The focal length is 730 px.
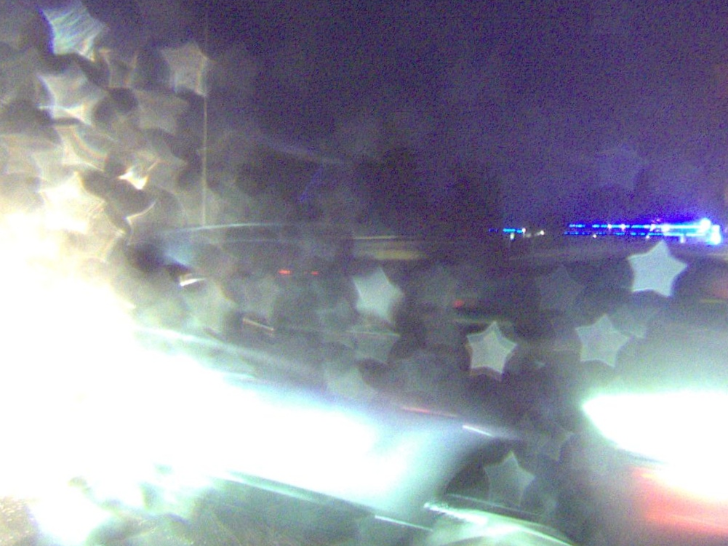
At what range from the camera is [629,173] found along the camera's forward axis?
61233mm

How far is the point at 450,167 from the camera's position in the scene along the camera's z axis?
41154 mm

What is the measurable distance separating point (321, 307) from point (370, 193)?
127ft

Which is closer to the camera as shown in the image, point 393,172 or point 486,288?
point 486,288

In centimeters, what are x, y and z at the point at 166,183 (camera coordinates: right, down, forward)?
(-1501, -664, 5596)

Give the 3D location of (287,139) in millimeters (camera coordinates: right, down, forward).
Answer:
(-5348, -9106, 50641)

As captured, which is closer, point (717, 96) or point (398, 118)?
point (717, 96)

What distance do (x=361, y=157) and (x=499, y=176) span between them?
8582mm

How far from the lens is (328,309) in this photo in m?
4.50

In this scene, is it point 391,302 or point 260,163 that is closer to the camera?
point 391,302

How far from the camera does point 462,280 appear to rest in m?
4.15

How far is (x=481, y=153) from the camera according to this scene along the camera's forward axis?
4114 centimetres

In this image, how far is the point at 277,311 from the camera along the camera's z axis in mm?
5078

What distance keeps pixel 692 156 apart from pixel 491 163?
12468mm

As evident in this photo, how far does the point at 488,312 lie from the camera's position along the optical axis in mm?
3617

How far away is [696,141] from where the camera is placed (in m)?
31.7

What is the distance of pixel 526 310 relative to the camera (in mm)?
3775

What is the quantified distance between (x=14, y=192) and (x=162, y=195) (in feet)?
36.4

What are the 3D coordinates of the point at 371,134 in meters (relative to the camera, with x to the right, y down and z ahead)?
(0.44, -8.19, 43.86)

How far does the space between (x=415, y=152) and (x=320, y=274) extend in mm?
41832

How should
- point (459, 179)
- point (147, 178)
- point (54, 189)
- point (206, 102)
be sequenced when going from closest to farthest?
point (206, 102) → point (459, 179) → point (147, 178) → point (54, 189)

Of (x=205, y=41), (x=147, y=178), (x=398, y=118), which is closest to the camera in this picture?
(x=205, y=41)

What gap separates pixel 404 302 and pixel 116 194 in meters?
53.6
